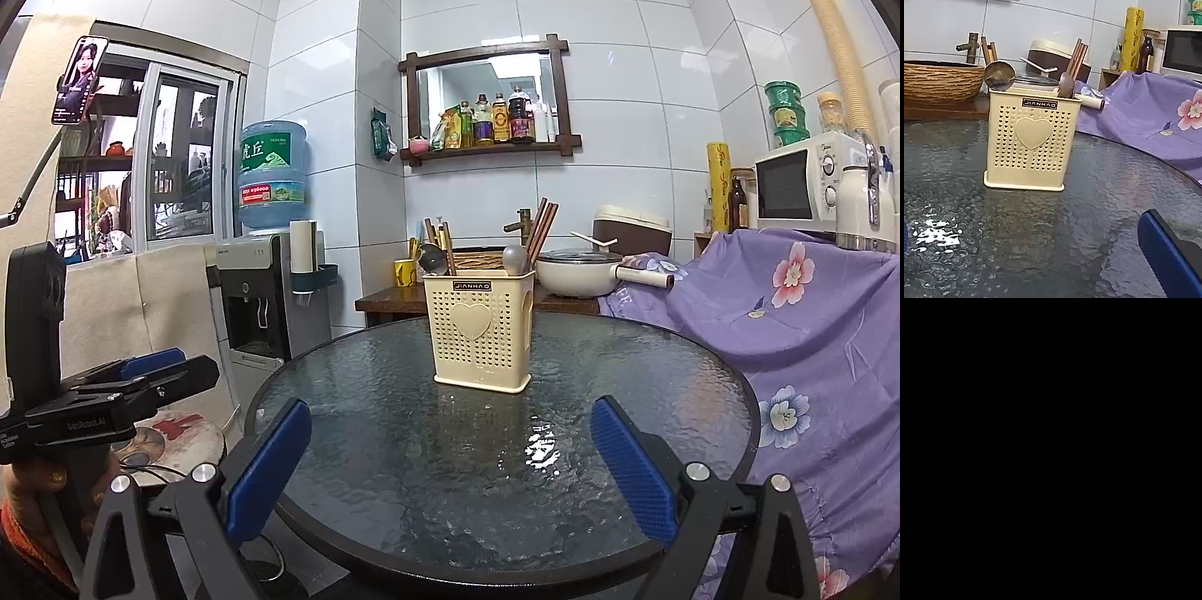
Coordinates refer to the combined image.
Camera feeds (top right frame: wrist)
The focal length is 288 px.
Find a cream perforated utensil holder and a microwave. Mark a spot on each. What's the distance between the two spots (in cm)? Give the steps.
Cream perforated utensil holder: at (1030, 139), depth ≈ 44.0 cm
Microwave: at (1201, 52), depth ≈ 99.8 cm
Offset in the image plane ≈ 80.6 cm
Depth offset = 99.8 − 44.0 = 55.8 cm
Straight-line distance = √(offset in the image plane² + depth offset²) = √(80.6² + 55.8²) = 98.0 cm
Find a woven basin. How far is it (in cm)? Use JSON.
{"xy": [935, 80], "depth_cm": 94.9}
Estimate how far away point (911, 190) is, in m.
0.409
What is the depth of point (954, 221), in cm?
35.1
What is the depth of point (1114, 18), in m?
1.526
